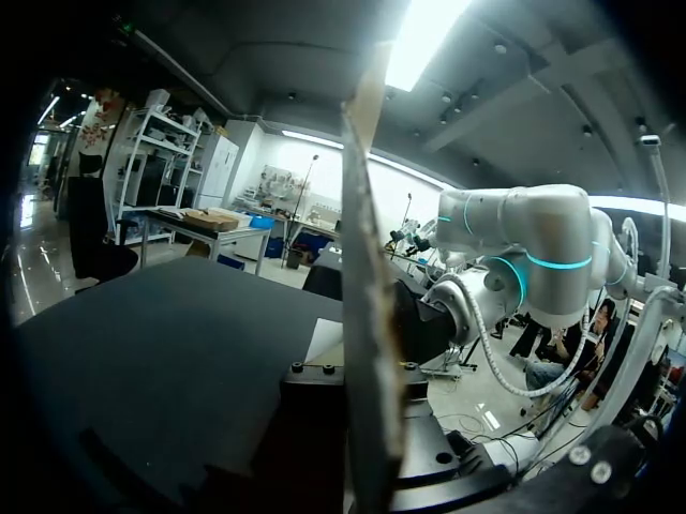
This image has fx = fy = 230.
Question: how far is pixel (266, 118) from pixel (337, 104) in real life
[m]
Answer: approximately 1.47 metres

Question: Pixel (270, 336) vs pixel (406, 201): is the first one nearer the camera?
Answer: yes

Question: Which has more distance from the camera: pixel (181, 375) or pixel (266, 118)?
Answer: pixel (266, 118)

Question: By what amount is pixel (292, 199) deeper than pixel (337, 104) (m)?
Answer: approximately 0.94 metres

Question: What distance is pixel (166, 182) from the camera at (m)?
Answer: approximately 2.29 metres

